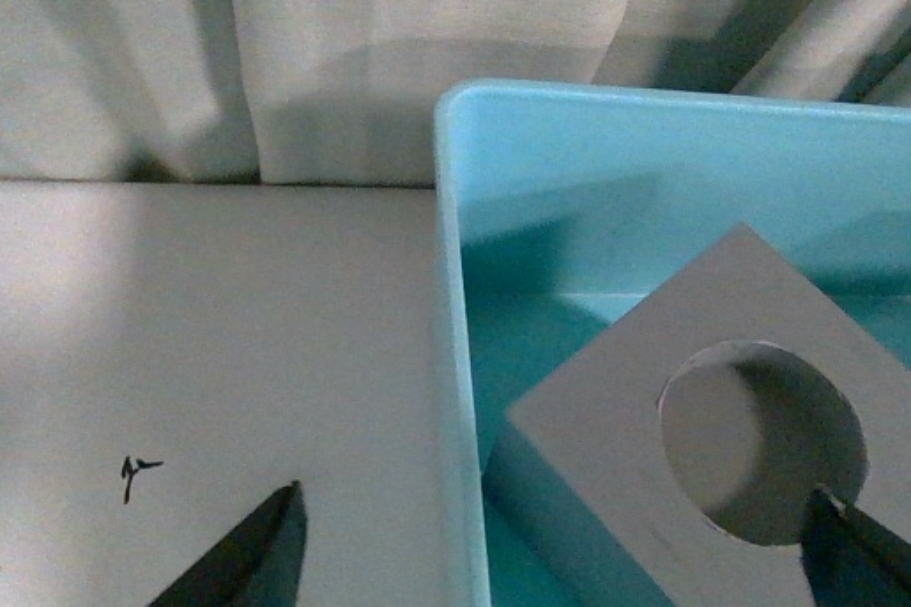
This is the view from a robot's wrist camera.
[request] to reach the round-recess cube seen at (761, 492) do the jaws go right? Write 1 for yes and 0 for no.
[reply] 1
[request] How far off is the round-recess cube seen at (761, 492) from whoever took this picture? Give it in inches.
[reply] About 6.7 inches from the camera.
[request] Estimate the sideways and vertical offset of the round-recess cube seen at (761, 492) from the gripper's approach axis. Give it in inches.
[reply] Shift 2.4 inches right and 1.9 inches down.
